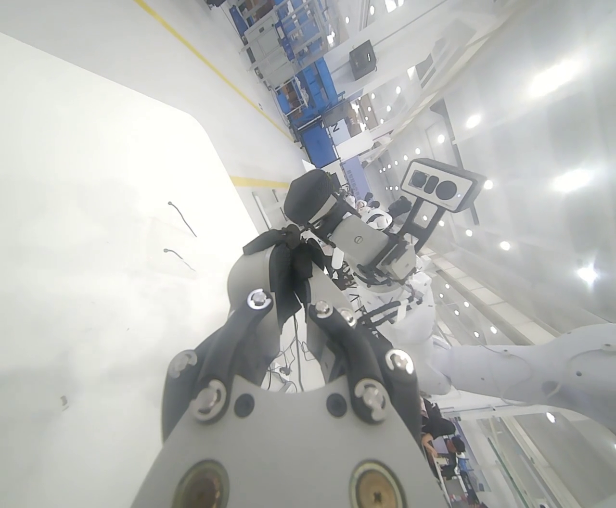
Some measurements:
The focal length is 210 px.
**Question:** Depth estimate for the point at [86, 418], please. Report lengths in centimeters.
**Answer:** 20.2 centimeters

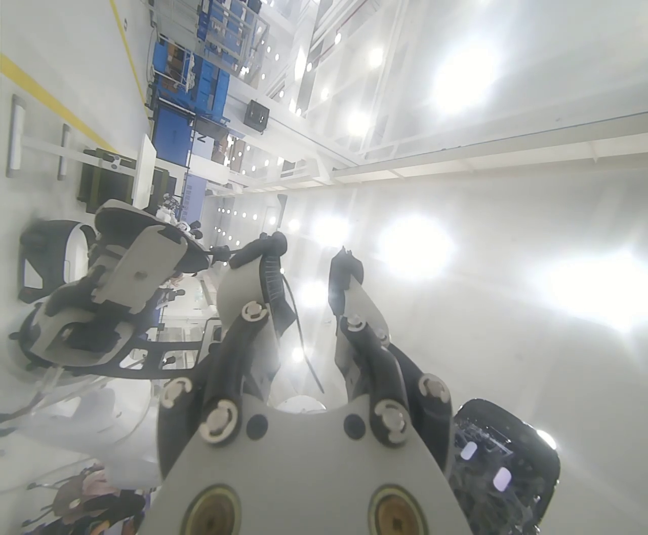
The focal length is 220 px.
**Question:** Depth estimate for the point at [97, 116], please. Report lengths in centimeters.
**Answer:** 252.6 centimeters

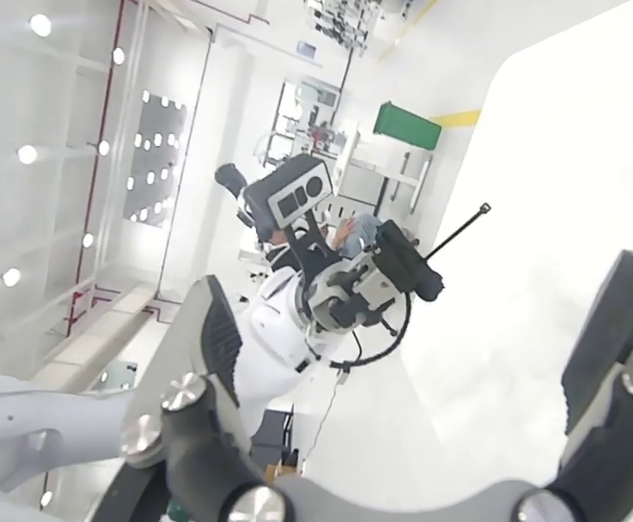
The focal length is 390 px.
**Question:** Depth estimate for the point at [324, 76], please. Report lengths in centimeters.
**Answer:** 630.5 centimeters

